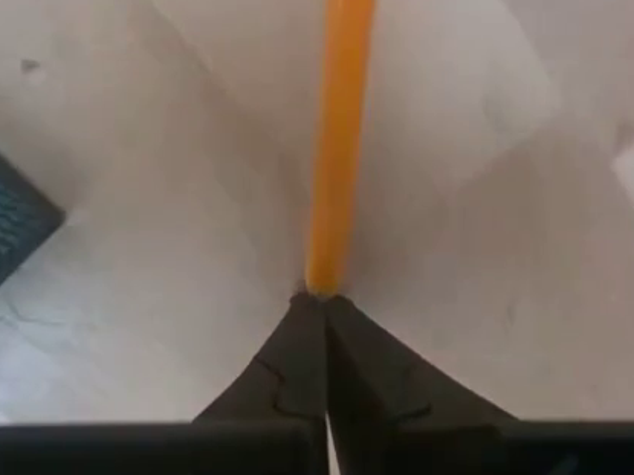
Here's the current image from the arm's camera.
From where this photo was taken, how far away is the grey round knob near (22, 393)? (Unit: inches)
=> Not visible
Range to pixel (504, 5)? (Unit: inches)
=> 3in
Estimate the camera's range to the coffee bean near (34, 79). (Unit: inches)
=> Not in frame
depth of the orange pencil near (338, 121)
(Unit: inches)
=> 3in
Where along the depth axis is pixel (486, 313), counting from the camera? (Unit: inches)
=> 4in
